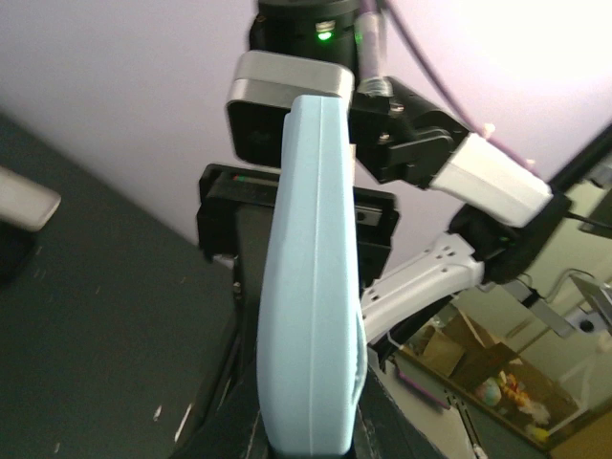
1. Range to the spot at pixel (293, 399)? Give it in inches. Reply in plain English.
The spot at pixel (293, 399) has a depth from the camera of 2.1 inches.
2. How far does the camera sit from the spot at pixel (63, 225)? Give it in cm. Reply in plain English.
The depth of the spot at pixel (63, 225) is 50.9 centimeters.
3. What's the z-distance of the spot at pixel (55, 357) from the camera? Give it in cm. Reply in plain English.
The spot at pixel (55, 357) is at a depth of 36.8 centimeters.
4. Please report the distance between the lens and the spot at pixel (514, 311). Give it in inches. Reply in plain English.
The distance from the camera to the spot at pixel (514, 311) is 107.6 inches.
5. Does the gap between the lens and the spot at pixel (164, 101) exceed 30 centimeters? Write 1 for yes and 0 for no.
1
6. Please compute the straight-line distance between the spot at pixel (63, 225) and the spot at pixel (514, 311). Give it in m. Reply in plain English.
From the spot at pixel (63, 225) to the spot at pixel (514, 311) it is 2.957 meters.
